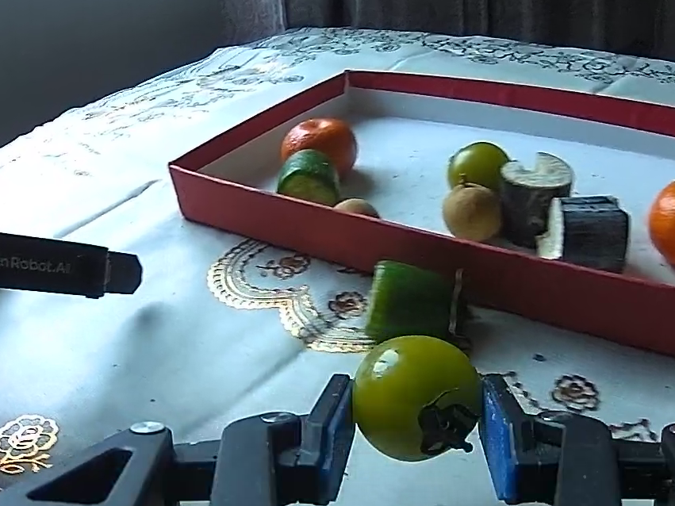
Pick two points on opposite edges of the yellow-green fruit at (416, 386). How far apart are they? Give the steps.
Physical size ≈ 2.8 cm
Edges: (416, 335), (416, 460)
Size in the image = 460 - 335 = 125 px
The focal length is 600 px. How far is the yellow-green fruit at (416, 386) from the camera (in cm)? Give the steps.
Distance = focal length × physical size / size in the image = 600 × 2.8 / 125 = 13.4 cm
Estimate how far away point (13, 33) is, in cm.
76.0
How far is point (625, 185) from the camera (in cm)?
33.0
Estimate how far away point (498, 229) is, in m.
0.28
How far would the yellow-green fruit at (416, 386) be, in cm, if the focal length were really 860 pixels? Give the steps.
Distance = focal length × physical size / size in the image = 860 × 2.8 / 125 = 19.3 cm
